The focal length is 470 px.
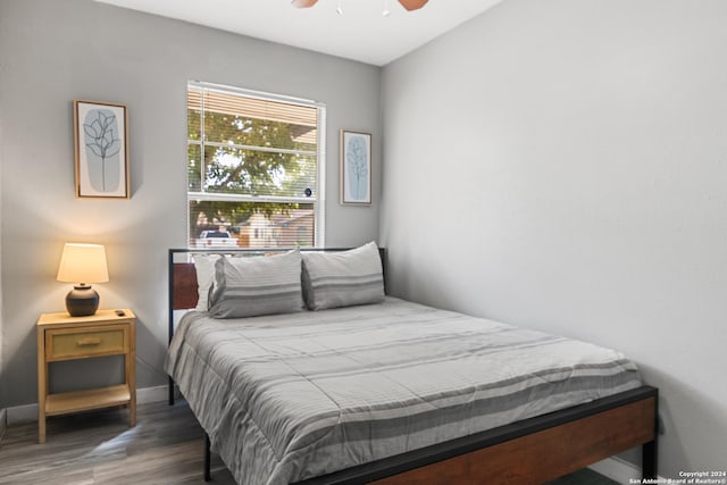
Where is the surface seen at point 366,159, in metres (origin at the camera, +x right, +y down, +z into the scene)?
(0.02, -0.68, 3.88)

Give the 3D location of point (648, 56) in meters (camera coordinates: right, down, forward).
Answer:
(1.25, -0.82, 2.08)

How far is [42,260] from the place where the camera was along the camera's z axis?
2770mm

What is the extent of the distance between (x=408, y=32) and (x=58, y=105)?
2255 millimetres

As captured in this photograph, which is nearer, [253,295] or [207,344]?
[207,344]

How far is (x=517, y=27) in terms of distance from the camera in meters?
2.72

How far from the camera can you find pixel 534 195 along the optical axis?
103 inches

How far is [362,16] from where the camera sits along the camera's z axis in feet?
9.91

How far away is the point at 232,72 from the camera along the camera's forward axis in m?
3.31

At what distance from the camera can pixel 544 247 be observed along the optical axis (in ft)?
8.43

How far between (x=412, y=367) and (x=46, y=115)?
2.57m

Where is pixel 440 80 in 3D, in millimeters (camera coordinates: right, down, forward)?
(539, -1143, 3324)

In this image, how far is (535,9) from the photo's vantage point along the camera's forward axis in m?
2.61

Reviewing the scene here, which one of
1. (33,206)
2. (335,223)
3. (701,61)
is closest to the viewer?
(701,61)

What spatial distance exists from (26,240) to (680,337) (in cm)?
339

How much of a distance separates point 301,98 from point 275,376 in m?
2.47

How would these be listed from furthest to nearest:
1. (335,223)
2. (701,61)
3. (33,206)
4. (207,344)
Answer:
(335,223), (33,206), (207,344), (701,61)

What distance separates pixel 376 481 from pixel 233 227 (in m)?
2.41

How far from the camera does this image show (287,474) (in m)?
1.27

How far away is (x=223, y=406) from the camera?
1.83 meters

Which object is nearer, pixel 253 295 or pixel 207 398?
pixel 207 398

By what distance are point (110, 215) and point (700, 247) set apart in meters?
3.11

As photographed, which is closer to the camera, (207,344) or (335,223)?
(207,344)
